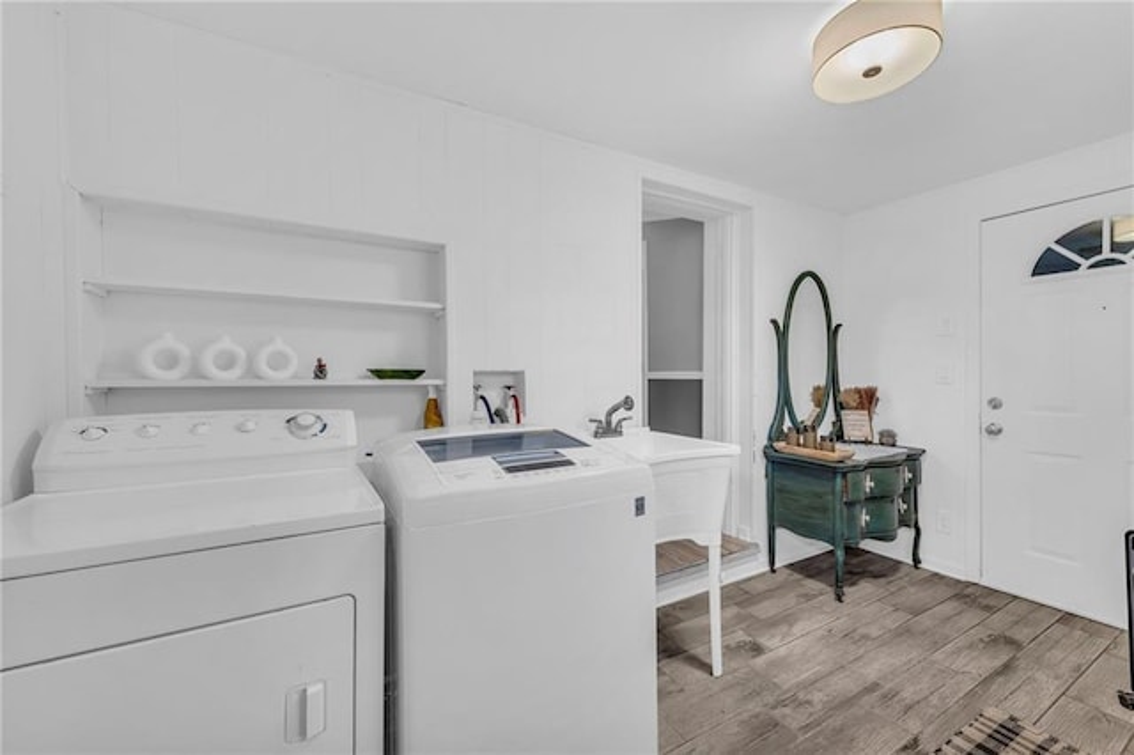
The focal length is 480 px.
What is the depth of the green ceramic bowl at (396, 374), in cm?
172.6
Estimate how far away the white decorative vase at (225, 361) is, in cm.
151.0
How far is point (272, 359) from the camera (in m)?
1.576
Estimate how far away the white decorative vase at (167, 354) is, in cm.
144.6
